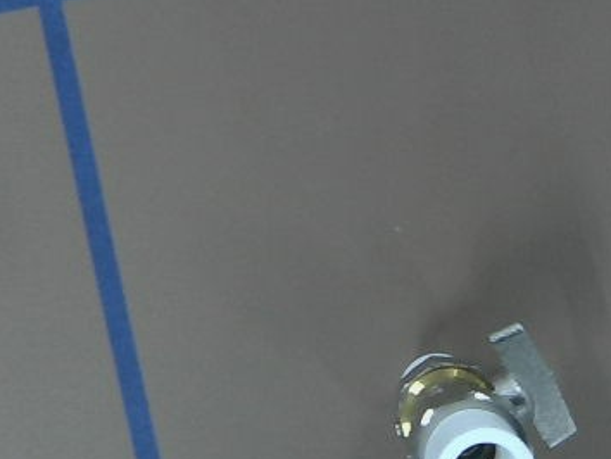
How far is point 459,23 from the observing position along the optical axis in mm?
340

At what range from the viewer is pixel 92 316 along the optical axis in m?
0.353

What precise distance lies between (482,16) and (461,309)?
0.423 ft

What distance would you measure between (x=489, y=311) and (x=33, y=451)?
0.206 metres

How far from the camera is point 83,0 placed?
13.31 inches

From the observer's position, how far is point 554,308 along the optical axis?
1.160 feet

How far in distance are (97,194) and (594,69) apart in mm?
222

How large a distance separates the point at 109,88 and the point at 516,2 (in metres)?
0.180

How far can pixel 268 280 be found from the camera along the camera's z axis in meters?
0.352

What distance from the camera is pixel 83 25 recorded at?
0.339 meters

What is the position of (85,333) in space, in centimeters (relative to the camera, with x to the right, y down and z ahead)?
(-9.4, 4.4, 35.3)

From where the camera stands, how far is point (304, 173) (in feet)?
1.137

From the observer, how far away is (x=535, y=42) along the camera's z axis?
1.118 feet

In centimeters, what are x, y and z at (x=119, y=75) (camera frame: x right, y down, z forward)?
(-7.9, -6.6, 34.1)

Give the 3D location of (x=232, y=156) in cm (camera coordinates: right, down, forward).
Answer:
(-3.2, -3.2, 34.5)

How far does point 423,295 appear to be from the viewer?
1.158 feet

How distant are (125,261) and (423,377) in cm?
13.6

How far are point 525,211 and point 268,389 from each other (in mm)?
137
